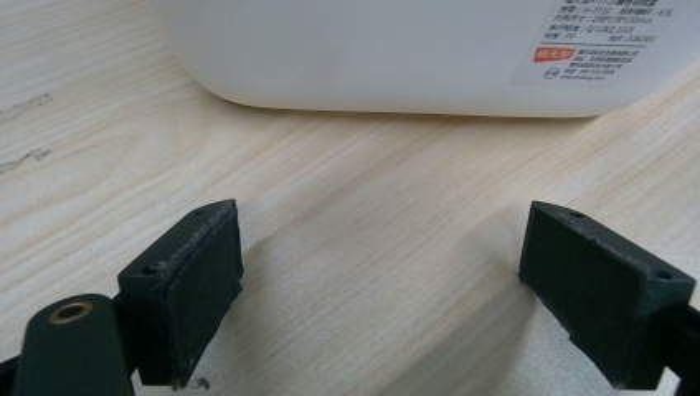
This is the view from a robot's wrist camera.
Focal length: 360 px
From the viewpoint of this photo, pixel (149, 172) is 5.4 inches away.
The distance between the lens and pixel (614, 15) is 4.0 inches.
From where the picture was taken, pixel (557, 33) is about 4.2 inches away.
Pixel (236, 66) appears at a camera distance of 4.8 inches.
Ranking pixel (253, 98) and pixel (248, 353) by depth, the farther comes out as pixel (253, 98).
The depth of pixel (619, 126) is 5.9 inches.
